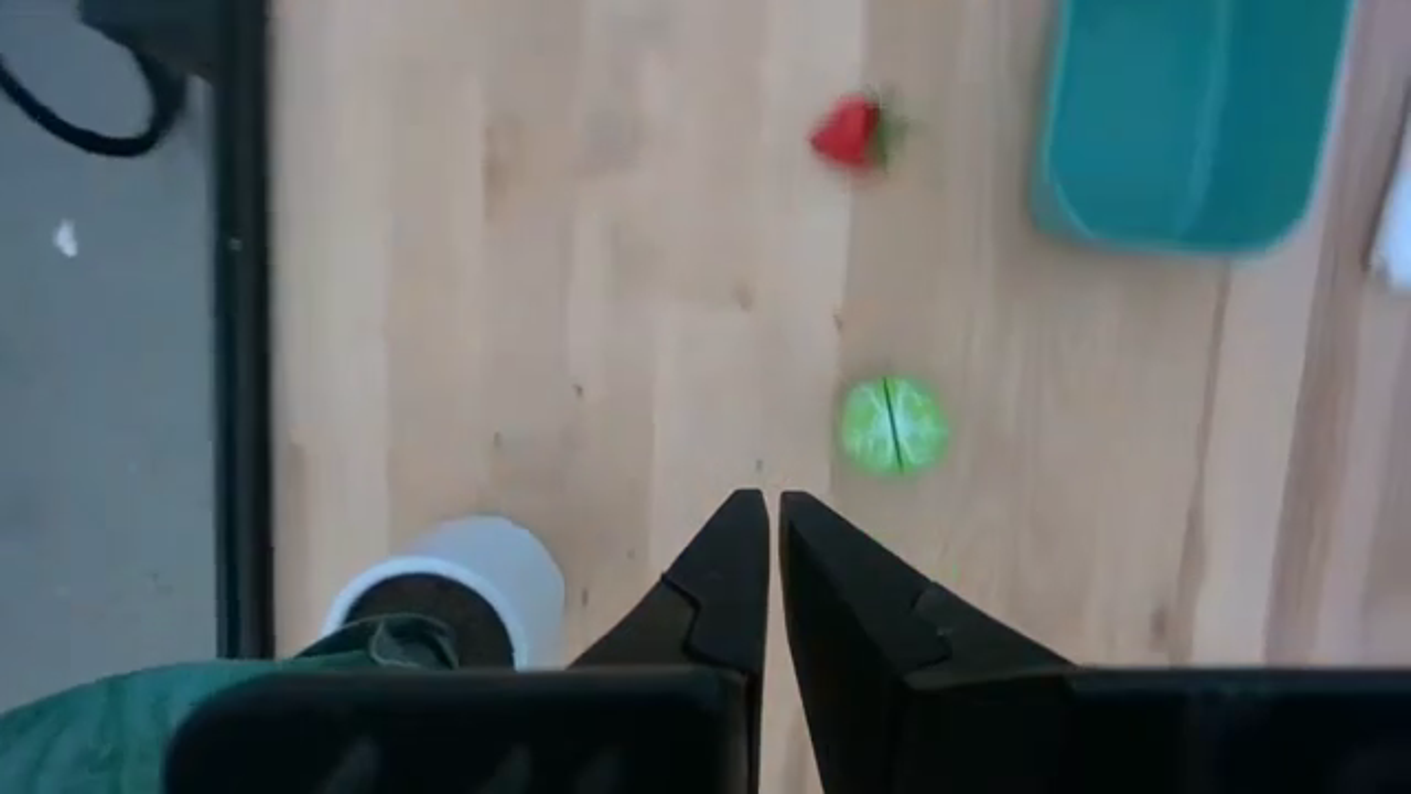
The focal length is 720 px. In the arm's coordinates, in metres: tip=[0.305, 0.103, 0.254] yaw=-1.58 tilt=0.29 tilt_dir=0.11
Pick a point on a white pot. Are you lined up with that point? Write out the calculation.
White pot: at (453, 596)
Going straight down, the gripper lands at: (751, 413)
Error right in the picture ≈ -0.130 m
Error up in the picture ≈ -0.076 m
Picture right, in the arm's axes = (cos(yaw), sin(yaw)) = (cos(-1.58), sin(-1.58)) = (-0.009, -1.000)
Picture up, in the arm's axes = (-sin(yaw), cos(yaw)) = (1.000, -0.009)
Move = error right × picture right + error up × picture up = -0.130 × (-0.009, -1.000) + (-0.076) × (1.000, -0.009) = (-0.075, 0.131) m
Target = tip + move = (0.305, 0.103) + (-0.075, 0.131) = (0.230, 0.234) m
Length of the move = √((-0.075)² + 0.131²) = 0.151 m
Lined up (within 0.02 m)? 0.151 ≥ 0.02, so no
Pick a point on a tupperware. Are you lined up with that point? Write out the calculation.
Tupperware: at (1191, 111)
Going straight down, the gripper lands at: (751, 413)
Error right in the picture ≈ 0.213 m
Error up in the picture ≈ 0.147 m
Picture right, in the arm's axes = (cos(yaw), sin(yaw)) = (cos(-1.58), sin(-1.58)) = (-0.009, -1.000)
Picture up, in the arm's axes = (-sin(yaw), cos(yaw)) = (1.000, -0.009)
Move = error right × picture right + error up × picture up = 0.213 × (-0.009, -1.000) + 0.147 × (1.000, -0.009) = (0.145, -0.214) m
Target = tip + move = (0.305, 0.103) + (0.145, -0.214) = (0.450, -0.111) m
Length of the move = √(0.145² + (-0.214)²) = 0.258 m
Lined up (within 0.02 m)? 0.258 ≥ 0.02, so no
